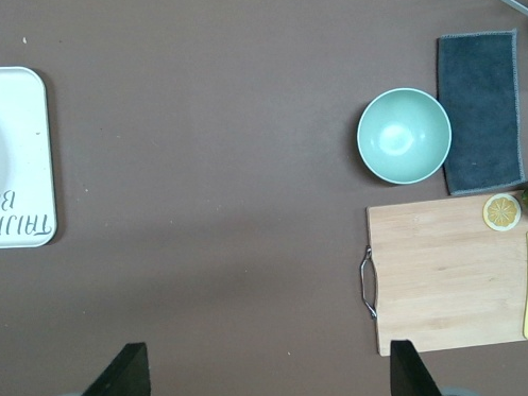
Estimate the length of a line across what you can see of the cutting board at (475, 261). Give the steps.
True span ≈ 23.3 cm
Edge pixels: (469, 197), (484, 343)
Span in the image = √((484 − 469)² + (343 − 197)²) = 147 px
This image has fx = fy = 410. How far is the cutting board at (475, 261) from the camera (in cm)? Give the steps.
Distance from the camera = focal length × true span ÷ span in the image = 410 × 23.3 ÷ 147 = 65.0 cm
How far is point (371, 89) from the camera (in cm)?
61.3
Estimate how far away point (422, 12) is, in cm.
60.6
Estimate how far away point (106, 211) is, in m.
0.615
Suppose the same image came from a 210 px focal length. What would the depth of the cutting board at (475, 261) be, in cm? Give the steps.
Distance from the camera = focal length × true span ÷ span in the image = 210 × 23.3 ÷ 147 = 33.3 cm
